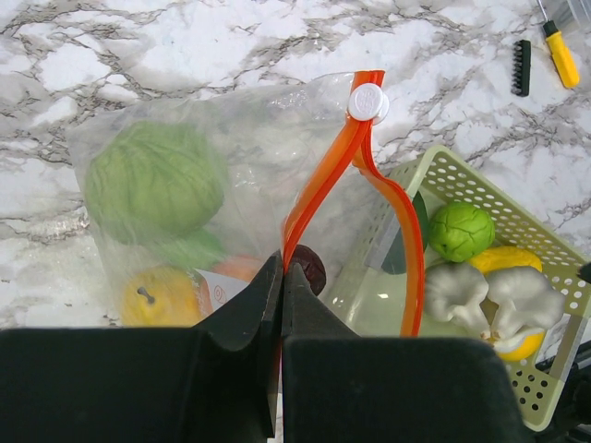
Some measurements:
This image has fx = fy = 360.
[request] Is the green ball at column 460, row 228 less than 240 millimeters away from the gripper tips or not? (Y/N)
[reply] N
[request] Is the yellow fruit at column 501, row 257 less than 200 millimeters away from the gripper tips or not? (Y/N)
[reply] N
